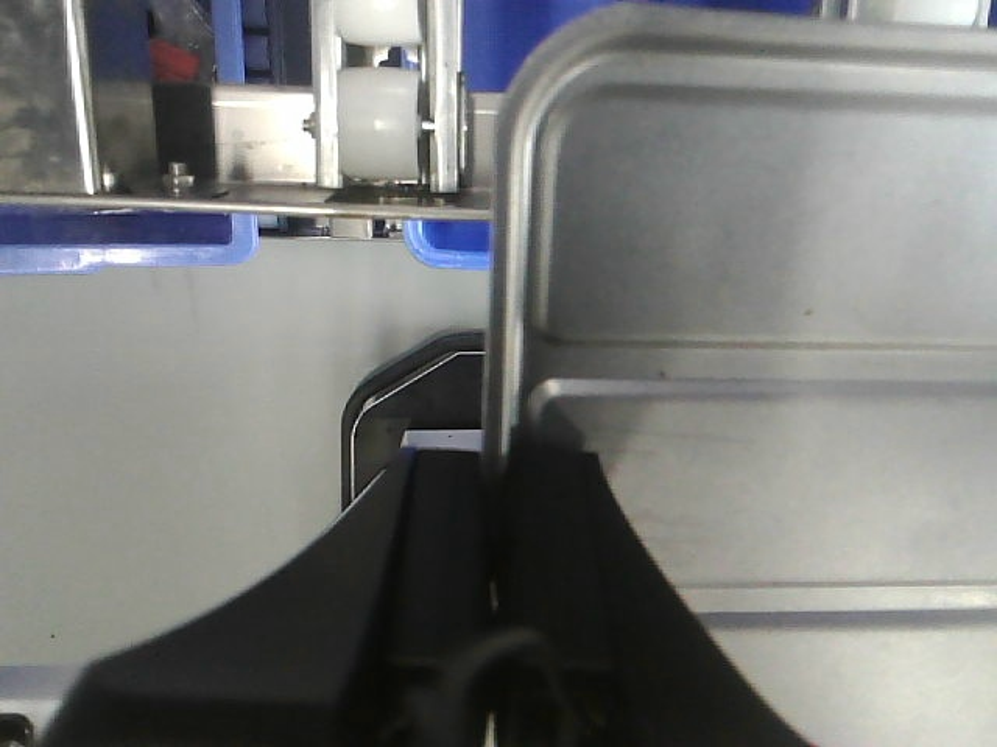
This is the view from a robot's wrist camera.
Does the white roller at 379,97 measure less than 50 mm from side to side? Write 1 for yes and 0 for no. 1
